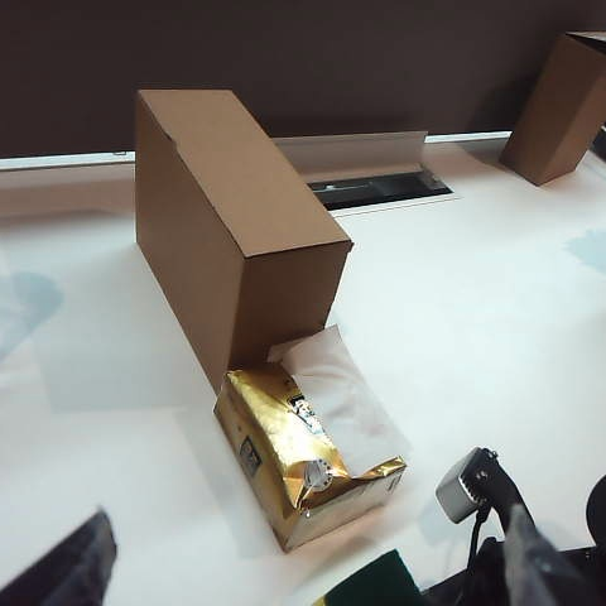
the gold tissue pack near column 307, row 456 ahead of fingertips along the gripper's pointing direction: 25.1 cm
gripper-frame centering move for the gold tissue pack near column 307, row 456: left by 3.5 cm, then down by 22.4 cm
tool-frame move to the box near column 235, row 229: left by 8.7 cm, then down by 7.3 cm, then forward by 32.2 cm
